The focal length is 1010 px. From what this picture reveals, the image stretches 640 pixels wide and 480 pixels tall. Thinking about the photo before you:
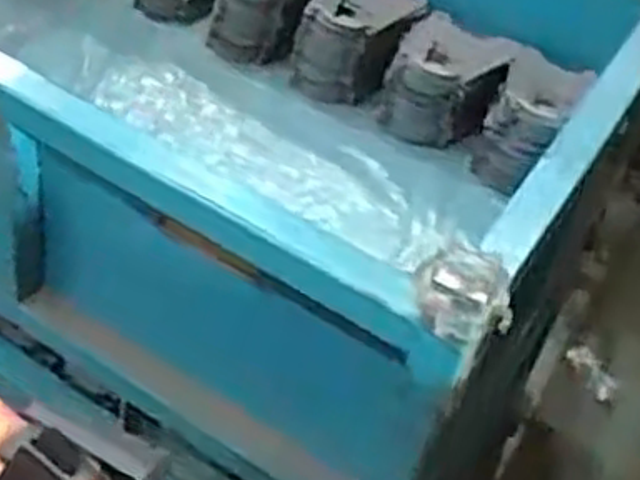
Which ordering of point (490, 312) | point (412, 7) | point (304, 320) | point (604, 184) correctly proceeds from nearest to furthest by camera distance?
1. point (490, 312)
2. point (304, 320)
3. point (412, 7)
4. point (604, 184)

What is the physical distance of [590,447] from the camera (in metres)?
1.76

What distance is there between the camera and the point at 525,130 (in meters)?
1.24

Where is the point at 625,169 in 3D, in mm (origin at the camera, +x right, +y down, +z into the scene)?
(606, -144, 2067)

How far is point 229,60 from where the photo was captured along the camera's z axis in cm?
139.8

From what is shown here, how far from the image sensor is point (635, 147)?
2.08m

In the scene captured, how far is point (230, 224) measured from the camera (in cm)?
80.1

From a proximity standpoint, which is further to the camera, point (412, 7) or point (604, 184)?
point (604, 184)

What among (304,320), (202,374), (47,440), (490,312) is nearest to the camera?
(47,440)

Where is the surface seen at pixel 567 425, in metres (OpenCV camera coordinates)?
(0.411, 0.307, 1.775)

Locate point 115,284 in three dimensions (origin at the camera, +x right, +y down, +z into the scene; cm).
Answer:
(-19.9, 4.3, 98.3)

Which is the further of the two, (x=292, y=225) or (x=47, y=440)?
(x=292, y=225)

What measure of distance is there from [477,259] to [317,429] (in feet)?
1.00

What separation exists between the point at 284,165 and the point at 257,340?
37.2 cm

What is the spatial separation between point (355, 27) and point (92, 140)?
536mm

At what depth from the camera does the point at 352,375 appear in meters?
0.89

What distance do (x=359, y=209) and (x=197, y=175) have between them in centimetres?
45.5

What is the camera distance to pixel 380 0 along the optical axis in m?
1.32

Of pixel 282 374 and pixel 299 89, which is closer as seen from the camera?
pixel 282 374

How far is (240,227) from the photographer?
2.611 ft

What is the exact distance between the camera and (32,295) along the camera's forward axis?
3.433 feet

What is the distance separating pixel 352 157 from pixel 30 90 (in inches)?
21.91

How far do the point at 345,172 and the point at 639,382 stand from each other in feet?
2.78
